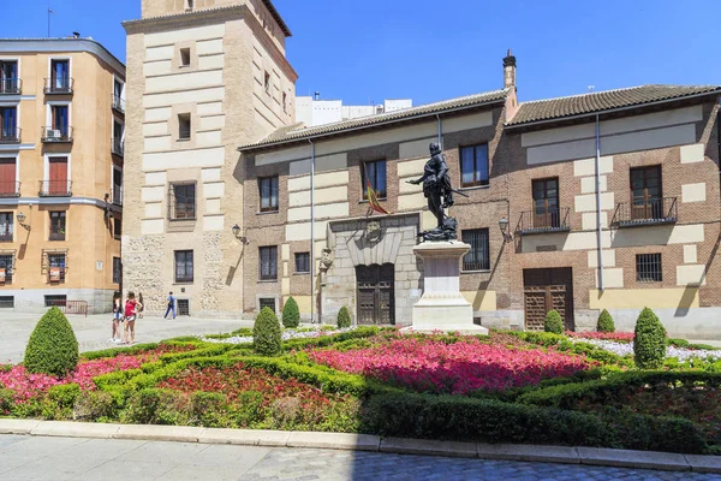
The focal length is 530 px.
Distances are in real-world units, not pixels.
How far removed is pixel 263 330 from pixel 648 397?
726 centimetres

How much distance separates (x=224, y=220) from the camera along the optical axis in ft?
97.7

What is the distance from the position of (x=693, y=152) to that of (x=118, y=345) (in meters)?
22.3

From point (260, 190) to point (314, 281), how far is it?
21.0 ft

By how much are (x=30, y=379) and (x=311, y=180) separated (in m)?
20.8

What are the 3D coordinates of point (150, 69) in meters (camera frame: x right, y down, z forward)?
(-12.56, -10.26, 31.98)

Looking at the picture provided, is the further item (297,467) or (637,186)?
(637,186)

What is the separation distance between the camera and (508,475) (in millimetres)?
5539

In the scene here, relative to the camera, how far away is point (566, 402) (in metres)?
7.52

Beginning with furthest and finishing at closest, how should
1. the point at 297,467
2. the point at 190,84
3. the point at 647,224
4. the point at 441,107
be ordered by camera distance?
the point at 190,84, the point at 441,107, the point at 647,224, the point at 297,467

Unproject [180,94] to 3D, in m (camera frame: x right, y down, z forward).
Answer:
(-10.55, -8.57, 31.34)

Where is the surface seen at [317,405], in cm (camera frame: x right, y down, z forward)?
(-59, 229, 741)

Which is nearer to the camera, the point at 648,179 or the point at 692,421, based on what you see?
the point at 692,421

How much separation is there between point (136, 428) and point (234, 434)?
1449 mm

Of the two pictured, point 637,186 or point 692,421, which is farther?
point 637,186

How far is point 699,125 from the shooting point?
20.7m

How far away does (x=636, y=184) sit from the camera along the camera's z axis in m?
22.0

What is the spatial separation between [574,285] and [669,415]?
16.6 metres

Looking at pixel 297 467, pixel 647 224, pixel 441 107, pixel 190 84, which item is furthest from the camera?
pixel 190 84

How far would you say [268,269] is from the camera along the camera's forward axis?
29375mm

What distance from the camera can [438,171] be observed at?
1596cm

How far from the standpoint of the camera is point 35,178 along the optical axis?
1362 inches

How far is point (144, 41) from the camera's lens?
32188mm
